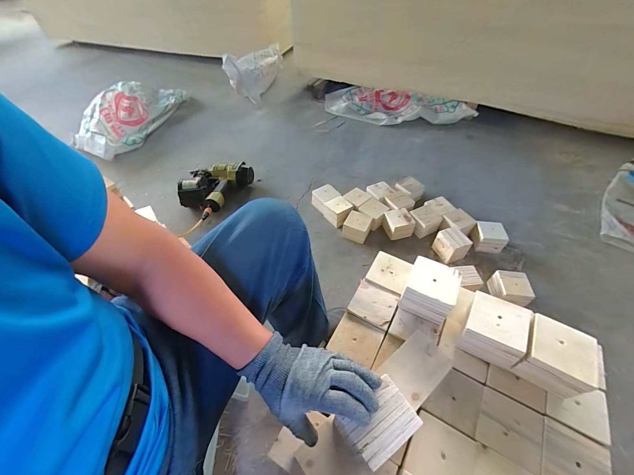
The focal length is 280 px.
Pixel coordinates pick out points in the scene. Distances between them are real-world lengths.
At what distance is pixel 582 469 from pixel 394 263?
1.405ft

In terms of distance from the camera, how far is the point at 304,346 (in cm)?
42.5

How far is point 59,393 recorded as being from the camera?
0.645ft

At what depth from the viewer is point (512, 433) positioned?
1.476ft

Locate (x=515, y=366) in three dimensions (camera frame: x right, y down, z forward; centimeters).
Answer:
(34.4, 22.3, 48.7)

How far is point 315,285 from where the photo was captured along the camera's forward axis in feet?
2.26

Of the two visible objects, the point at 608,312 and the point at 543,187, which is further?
the point at 543,187

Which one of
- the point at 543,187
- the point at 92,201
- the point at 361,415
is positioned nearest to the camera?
the point at 92,201

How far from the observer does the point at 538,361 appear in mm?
451

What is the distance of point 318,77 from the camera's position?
7.218 feet

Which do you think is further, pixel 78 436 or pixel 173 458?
pixel 173 458

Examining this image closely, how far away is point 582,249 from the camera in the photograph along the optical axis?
43.66 inches

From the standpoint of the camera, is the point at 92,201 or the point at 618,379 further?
the point at 618,379

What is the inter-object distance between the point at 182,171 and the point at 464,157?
4.873ft

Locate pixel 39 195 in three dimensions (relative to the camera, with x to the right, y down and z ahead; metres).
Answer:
(-0.209, -0.032, 0.211)

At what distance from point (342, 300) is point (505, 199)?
3.065 feet

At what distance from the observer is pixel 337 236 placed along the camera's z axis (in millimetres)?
1103

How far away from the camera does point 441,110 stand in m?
1.90

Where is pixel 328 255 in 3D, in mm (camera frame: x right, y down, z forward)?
(41, 66, 1040)

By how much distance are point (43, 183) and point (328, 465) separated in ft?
1.58

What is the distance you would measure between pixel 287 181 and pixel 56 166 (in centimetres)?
124.1

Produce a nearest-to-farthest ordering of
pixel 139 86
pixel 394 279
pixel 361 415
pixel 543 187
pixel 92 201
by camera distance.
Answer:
pixel 92 201
pixel 361 415
pixel 394 279
pixel 543 187
pixel 139 86

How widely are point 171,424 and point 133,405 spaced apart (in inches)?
2.58
